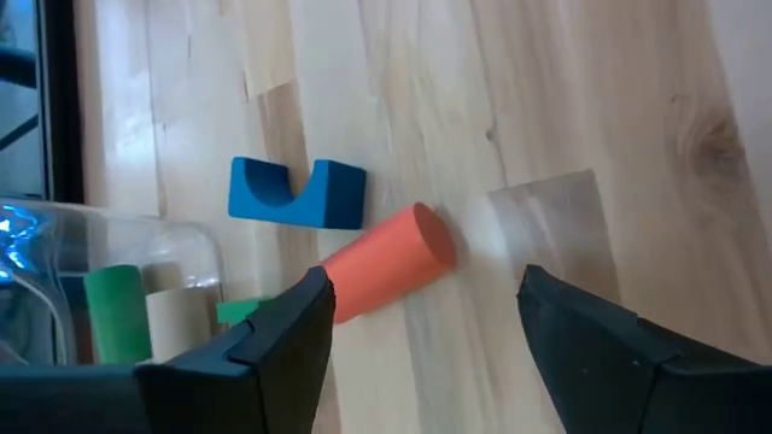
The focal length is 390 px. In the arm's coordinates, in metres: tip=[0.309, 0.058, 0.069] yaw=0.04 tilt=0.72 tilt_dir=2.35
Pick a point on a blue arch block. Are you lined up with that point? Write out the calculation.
Blue arch block: at (328, 205)
Going straight down, the gripper lands at: (490, 286)
Gap right in the image ≈ -0.059 m
Gap up in the image ≈ 0.034 m
Image right, in the arm's axes = (cos(yaw), sin(yaw)) = (cos(0.04), sin(0.04)) = (0.999, 0.040)
Image up, in the arm's axes = (-sin(yaw), cos(yaw)) = (-0.040, 0.999)
Move = gap right × image right + gap up × image up = -0.059 × (0.999, 0.040) + 0.034 × (-0.040, 0.999) = (-0.060, 0.032) m
Goal = tip + move = (0.309, 0.058) + (-0.060, 0.032) = (0.249, 0.090) m
Length of the move = √((-0.060)² + 0.032²) = 0.068 m
Lined up (within 0.02 m)? 0.068 ≥ 0.02, so no
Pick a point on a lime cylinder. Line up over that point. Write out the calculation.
Lime cylinder: at (113, 282)
Going straight down, the gripper lands at: (490, 286)
Gap right in the image ≈ -0.221 m
Gap up in the image ≈ 0.001 m
Image right, in the arm's axes = (cos(yaw), sin(yaw)) = (cos(0.04), sin(0.04)) = (0.999, 0.040)
Image up, in the arm's axes = (-sin(yaw), cos(yaw)) = (-0.040, 0.999)
Move = gap right × image right + gap up × image up = -0.221 × (0.999, 0.040) + 0.001 × (-0.040, 0.999) = (-0.221, -0.008) m
Goal = tip + move = (0.309, 0.058) + (-0.221, -0.008) = (0.088, 0.050) m
Length of the move = √((-0.221)² + (-0.008)²) = 0.221 m
Lined up already (within 0.02 m)? 0.221 ≥ 0.02, so no
